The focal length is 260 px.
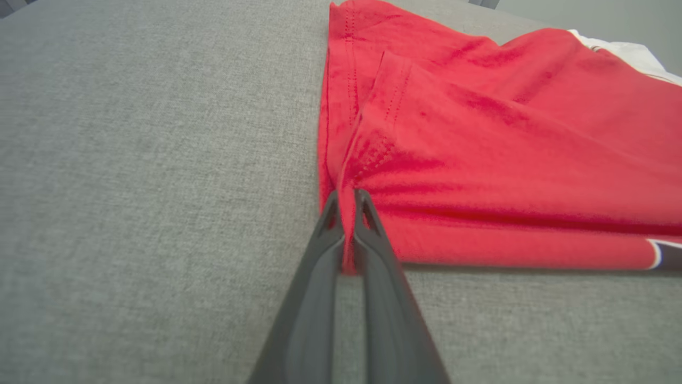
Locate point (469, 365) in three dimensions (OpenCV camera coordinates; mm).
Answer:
(47, 68, 93)

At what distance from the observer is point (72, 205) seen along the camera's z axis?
100 mm

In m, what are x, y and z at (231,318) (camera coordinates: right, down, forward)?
(-0.039, 0.049, 0.090)

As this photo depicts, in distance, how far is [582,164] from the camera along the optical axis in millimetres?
144

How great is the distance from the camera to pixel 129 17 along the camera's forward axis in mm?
181

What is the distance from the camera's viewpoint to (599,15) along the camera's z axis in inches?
23.22

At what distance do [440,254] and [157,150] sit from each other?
0.136 metres

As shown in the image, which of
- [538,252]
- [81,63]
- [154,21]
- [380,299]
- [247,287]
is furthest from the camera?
[154,21]

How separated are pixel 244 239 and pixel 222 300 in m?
0.023

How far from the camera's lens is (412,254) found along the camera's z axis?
0.108 metres

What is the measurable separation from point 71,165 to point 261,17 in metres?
0.160

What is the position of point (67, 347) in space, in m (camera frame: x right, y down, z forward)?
(-0.092, 0.056, 0.079)

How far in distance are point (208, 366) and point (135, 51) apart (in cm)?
18.2

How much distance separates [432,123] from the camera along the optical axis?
0.140m

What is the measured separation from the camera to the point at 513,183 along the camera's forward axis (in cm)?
13.0

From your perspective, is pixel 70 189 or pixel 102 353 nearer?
pixel 102 353

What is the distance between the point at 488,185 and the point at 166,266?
0.144m

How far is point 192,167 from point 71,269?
0.057 m

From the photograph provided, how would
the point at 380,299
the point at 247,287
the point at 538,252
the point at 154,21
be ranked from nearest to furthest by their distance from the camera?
the point at 380,299 → the point at 247,287 → the point at 538,252 → the point at 154,21

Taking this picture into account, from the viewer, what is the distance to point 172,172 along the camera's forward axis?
0.373ft

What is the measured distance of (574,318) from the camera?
0.106m

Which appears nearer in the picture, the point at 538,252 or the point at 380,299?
the point at 380,299

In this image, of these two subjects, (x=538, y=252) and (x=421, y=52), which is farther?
(x=421, y=52)
